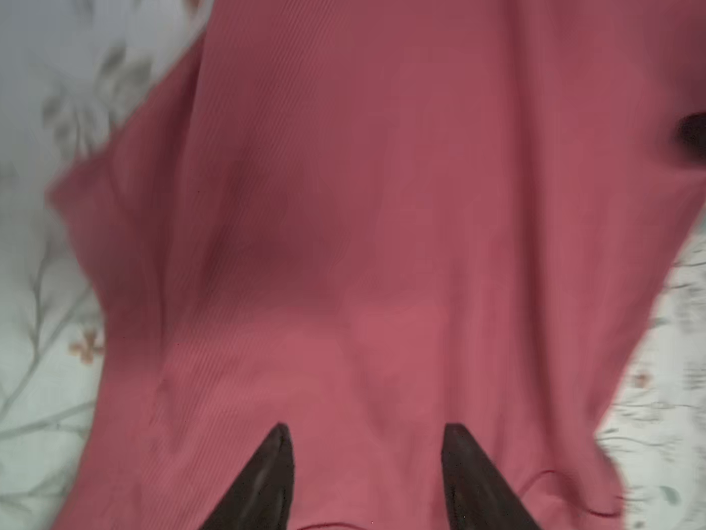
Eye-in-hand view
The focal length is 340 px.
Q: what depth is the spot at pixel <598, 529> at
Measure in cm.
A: 21.9 centimetres
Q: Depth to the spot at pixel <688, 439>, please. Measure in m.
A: 0.237 metres
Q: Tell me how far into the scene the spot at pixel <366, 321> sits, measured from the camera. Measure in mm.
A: 165 millimetres
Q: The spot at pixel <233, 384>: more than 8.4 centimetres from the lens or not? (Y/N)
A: Y
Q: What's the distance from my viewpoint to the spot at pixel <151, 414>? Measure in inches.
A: 5.8 inches
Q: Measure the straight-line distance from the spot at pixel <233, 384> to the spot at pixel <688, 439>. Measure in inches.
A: 12.4 inches
